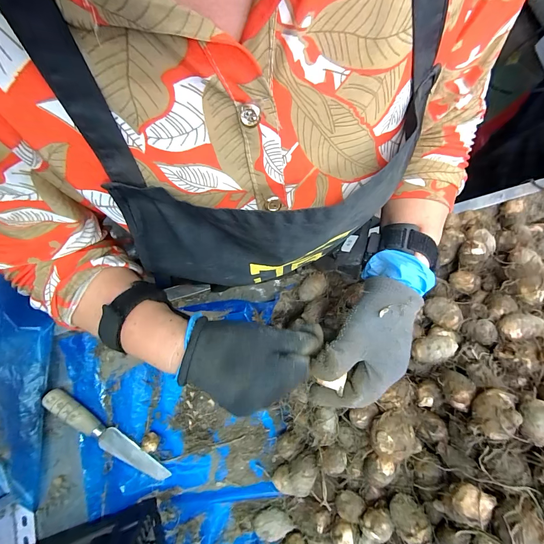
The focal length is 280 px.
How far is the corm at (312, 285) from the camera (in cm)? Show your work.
Edge pixels: (298, 295), (326, 278)
True size across the line of sight ≈ 5.1 cm
Apparent size = √((326 - 298)² + (295 - 278)²) = 33 px
Distance = focal length · true size / apparent size = 280 · 5.1 / 33 = 43.3 cm
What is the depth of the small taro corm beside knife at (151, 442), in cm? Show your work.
Edge pixels: (150, 431), (150, 453)
True size across the line of sight ≈ 3.1 cm
Apparent size = 453 - 431 = 22 px
Distance = focal length · true size / apparent size = 280 · 3.1 / 22 = 39.5 cm
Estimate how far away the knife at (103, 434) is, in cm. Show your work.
Edge pixels: (45, 393), (166, 478)
True size across the line of sight ≈ 20.7 cm
Apparent size = √((166 - 45)² + (478 - 393)²) = 148 px
Distance = focal length · true size / apparent size = 280 · 20.7 / 148 = 39.2 cm
